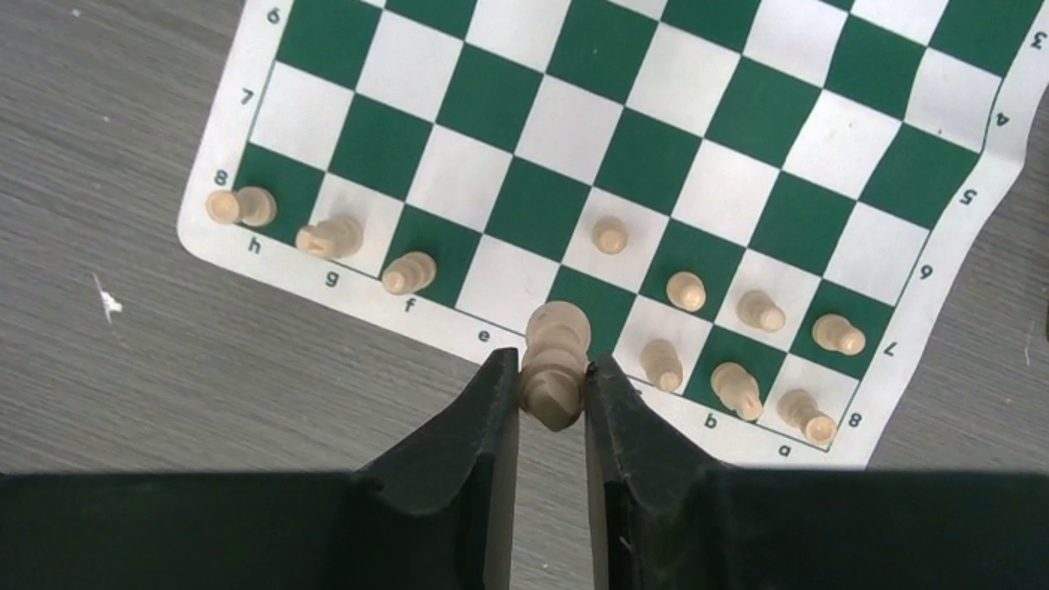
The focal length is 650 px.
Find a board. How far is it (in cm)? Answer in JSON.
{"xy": [749, 85], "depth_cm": 27.6}
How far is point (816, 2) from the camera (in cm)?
27.2
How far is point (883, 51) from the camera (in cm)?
27.5
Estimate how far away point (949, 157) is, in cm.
27.5
